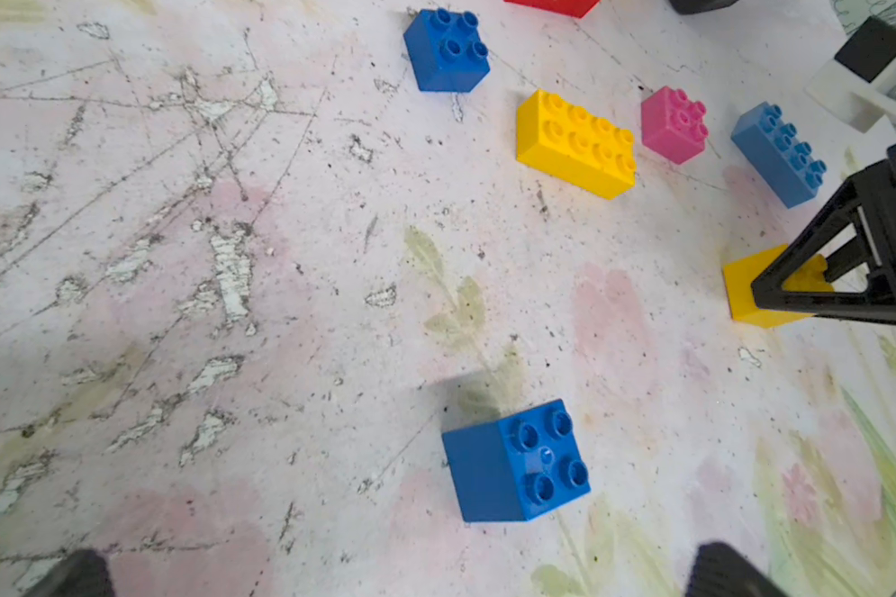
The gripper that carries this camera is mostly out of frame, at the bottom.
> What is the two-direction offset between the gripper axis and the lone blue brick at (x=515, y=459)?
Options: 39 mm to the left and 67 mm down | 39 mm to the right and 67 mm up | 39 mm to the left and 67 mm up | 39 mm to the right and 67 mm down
39 mm to the right and 67 mm down
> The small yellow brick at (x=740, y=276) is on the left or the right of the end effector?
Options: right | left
right
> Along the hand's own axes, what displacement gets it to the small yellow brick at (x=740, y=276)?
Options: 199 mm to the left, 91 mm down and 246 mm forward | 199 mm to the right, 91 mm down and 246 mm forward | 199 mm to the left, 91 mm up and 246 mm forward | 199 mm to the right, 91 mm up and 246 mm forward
199 mm to the right, 91 mm down and 246 mm forward
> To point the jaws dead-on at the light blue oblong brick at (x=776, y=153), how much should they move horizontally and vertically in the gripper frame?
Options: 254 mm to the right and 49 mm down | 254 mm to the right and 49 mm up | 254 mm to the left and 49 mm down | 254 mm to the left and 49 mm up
254 mm to the right and 49 mm down
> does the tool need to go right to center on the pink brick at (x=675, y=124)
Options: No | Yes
Yes
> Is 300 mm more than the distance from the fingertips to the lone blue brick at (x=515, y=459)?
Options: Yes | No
Yes
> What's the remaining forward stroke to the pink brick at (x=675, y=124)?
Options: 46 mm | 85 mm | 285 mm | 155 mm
285 mm
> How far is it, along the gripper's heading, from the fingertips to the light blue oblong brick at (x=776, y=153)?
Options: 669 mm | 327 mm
327 mm
